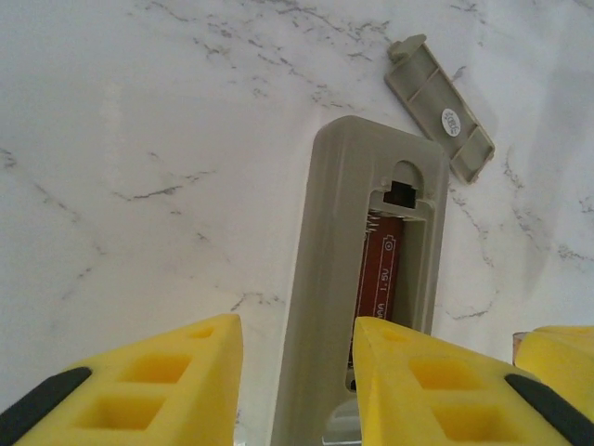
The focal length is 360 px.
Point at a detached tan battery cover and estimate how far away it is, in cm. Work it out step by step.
Pixel: (418, 79)
Edge pixels: (395, 43), (478, 174)
Apparent size = sqrt((478 - 395)^2 + (174 - 43)^2) = 155 px
Actual size: about 6.2 cm
Depth = focal length * actual size / apparent size = 360 * 6.2 / 155 = 14.4 cm
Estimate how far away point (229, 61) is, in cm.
11.0
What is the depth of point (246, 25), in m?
0.11
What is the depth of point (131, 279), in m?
0.10
